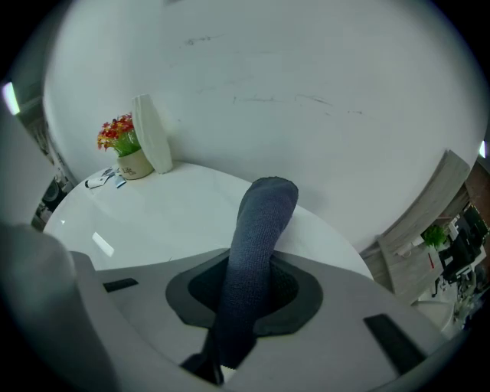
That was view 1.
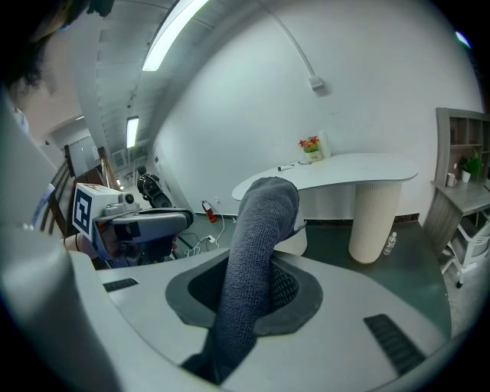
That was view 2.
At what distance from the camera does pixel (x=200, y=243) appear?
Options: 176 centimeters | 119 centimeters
176 centimeters
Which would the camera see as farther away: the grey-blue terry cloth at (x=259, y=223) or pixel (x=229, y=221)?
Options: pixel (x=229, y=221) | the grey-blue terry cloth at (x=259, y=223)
pixel (x=229, y=221)
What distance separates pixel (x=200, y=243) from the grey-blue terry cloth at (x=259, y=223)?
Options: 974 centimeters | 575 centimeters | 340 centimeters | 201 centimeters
201 centimeters
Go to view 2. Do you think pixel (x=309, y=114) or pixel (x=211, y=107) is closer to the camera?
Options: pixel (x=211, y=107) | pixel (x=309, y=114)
pixel (x=309, y=114)
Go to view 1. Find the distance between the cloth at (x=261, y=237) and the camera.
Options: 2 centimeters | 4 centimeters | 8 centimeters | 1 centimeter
8 centimeters
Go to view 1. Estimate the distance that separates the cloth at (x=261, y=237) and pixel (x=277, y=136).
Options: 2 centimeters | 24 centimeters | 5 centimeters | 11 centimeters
24 centimeters
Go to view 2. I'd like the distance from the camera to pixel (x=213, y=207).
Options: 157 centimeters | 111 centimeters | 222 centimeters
222 centimeters
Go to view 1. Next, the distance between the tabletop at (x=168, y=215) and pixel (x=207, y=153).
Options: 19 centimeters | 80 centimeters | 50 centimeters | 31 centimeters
19 centimeters
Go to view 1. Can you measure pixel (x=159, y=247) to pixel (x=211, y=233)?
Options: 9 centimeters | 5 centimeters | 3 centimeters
9 centimeters
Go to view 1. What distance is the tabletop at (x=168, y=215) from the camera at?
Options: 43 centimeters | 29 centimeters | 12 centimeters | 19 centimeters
19 centimeters
